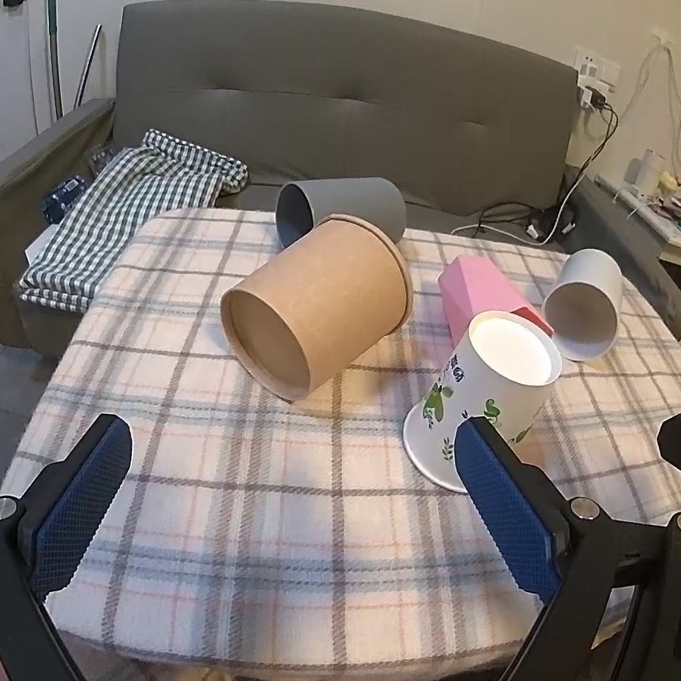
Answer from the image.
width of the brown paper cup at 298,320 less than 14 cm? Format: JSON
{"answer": true}
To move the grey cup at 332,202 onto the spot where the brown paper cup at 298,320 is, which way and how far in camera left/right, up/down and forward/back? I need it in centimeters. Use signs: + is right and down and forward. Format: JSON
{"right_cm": -2.9, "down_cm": 8.7, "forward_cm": -12.3}
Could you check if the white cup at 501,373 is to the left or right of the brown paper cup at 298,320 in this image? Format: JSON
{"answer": "right"}
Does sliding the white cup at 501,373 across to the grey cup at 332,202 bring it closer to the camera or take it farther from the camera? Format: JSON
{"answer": "farther"}
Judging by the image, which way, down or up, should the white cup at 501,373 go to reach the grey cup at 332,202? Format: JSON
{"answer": "up"}
